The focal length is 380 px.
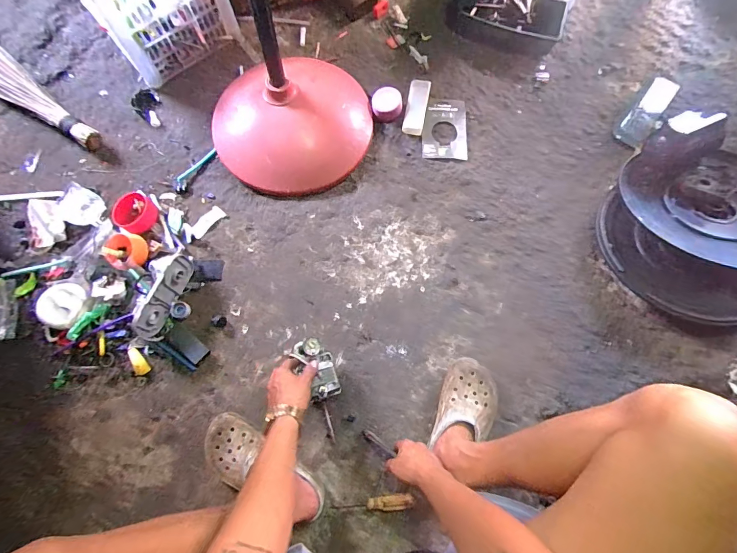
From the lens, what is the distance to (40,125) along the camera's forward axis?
33.60 inches

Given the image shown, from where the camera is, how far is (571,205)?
36.85 inches

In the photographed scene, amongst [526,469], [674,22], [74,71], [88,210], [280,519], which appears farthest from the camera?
[674,22]

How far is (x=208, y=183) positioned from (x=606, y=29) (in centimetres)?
120.0

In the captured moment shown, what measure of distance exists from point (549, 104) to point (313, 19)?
2.281 ft

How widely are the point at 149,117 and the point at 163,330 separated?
1.772 feet

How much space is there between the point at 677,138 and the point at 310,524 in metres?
1.116

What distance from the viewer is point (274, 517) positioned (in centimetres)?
45.1

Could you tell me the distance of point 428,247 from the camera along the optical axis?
2.951 feet

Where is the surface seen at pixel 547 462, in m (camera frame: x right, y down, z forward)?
(0.225, 0.233, 0.475)

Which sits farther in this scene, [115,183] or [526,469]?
[115,183]

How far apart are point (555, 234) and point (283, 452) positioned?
2.485 ft

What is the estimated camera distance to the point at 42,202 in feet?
2.605

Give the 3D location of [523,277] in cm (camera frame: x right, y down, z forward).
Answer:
(36.0, 0.2, 88.3)

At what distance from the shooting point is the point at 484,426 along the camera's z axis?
0.731 m

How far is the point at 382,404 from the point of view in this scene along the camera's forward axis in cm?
76.9

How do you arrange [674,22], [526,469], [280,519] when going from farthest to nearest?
1. [674,22]
2. [526,469]
3. [280,519]

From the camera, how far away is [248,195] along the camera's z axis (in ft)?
3.030

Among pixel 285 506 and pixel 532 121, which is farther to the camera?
pixel 532 121

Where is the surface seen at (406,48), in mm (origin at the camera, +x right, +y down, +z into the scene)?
(105, -630, 1047)

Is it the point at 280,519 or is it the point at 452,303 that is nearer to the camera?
the point at 280,519

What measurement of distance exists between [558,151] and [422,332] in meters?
0.608

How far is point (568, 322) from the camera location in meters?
0.836
